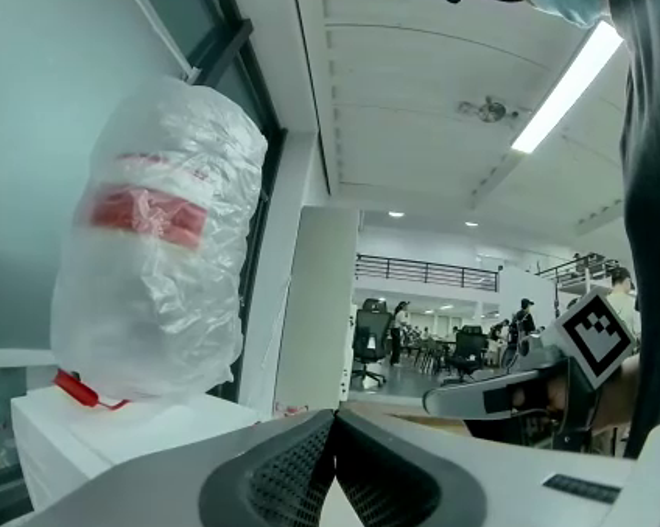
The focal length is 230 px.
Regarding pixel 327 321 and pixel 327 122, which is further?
pixel 327 122

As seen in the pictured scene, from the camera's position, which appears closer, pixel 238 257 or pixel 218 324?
pixel 218 324

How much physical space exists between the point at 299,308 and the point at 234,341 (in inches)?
51.12

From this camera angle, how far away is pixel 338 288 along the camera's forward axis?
164.4 cm

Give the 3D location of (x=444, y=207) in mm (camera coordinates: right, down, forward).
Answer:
(1667, -853, 3266)

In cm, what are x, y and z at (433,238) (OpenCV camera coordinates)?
(213.4, -54.9, 467.3)

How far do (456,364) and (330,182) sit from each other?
11.029ft

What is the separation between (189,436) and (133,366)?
0.121 metres

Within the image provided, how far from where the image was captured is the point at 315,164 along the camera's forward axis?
2203 millimetres

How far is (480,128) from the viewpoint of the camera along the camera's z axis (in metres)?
1.957

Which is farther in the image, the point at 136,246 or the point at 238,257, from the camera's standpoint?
the point at 238,257

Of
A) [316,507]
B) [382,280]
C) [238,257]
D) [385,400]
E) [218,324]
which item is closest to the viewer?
[316,507]

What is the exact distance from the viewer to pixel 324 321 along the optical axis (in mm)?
1584

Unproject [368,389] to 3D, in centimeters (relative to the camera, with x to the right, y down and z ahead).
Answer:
(55.7, 181.5, 306.7)

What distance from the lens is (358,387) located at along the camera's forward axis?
3073 mm

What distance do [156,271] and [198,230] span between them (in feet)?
0.259

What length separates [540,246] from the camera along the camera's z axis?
3674mm

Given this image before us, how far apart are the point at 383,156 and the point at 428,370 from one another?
3.598 m

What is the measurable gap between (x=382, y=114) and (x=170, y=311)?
8.096ft

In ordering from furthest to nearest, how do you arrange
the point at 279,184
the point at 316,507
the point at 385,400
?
the point at 385,400
the point at 279,184
the point at 316,507

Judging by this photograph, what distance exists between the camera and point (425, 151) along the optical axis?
246.0 centimetres

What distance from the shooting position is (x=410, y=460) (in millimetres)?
54

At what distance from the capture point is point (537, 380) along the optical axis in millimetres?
147
